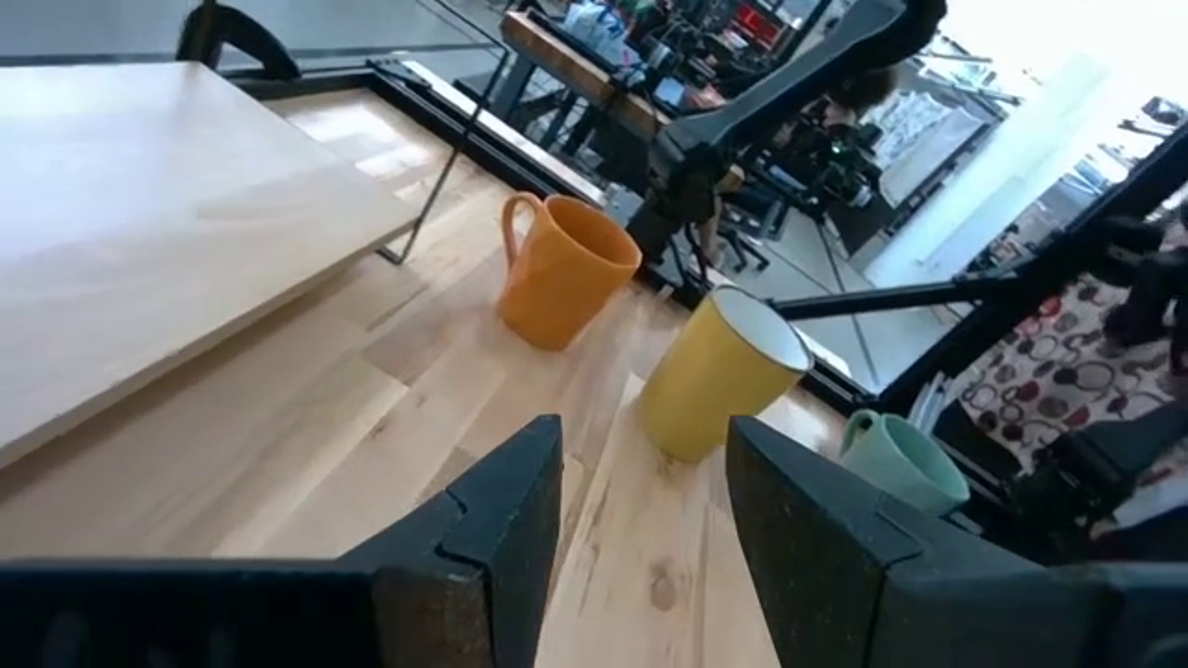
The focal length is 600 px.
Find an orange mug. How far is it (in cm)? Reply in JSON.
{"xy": [576, 260], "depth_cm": 43.7}
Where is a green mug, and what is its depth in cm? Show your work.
Position in the image: (897, 457)
Edge pixels: (847, 426), (966, 499)
Size in pixels = sqrt((966 - 847)**2 + (499 - 426)**2) = 140 px
Real size ~ 11.9 cm
Depth = focal length * real size / size in pixels = 600 * 11.9 / 140 = 51.0 cm
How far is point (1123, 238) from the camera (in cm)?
58.7
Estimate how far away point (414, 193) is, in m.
0.567
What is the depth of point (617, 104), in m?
1.738
